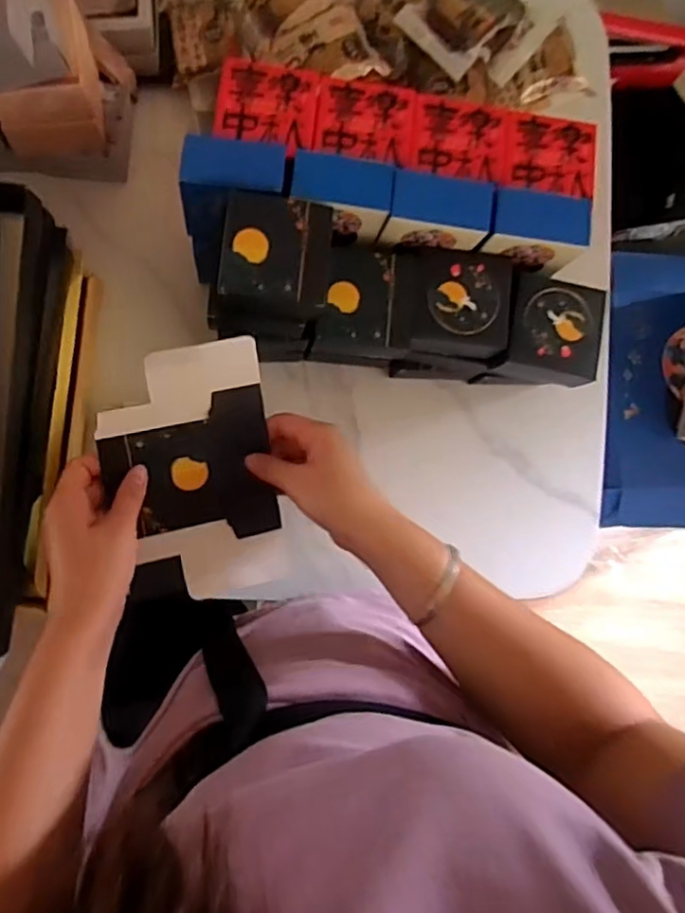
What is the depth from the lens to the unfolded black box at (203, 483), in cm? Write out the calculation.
Opposite edges: (169, 349), (208, 598)
Actual span parallel to the image plane ≈ 19.6 cm
Apparent span = √((208 − 169)² + (598 − 349)²) = 252 px
Focal length ≈ 640 px
Distance from the camera = focal length × actual span / apparent span = 640 × 19.6 / 252 = 49.8 cm
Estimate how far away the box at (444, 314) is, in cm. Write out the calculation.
Opposite edges: (391, 306), (510, 306)
Actual span parallel to the image plane ≈ 11.0 cm
Apparent span = 510 − 391 = 119 px
Distance from the camera = focal length × actual span / apparent span = 640 × 11.0 / 119 = 59.2 cm
